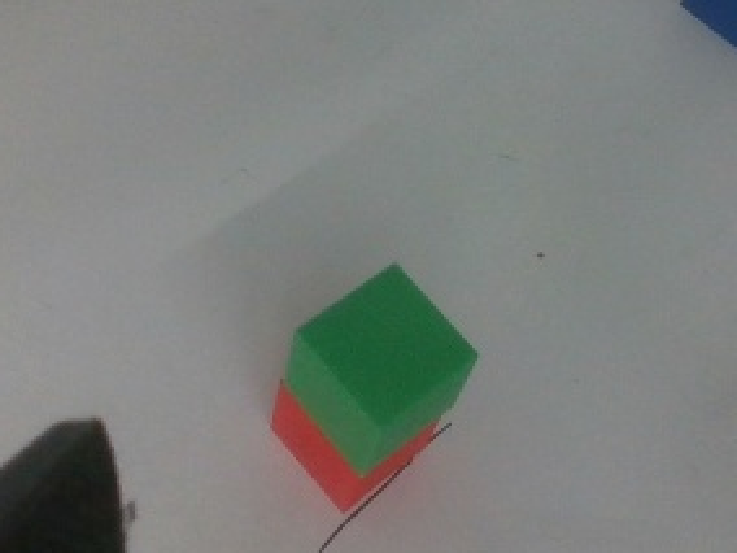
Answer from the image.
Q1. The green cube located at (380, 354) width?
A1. About 0.068 meters.

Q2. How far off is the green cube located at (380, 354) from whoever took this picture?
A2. About 0.438 meters.

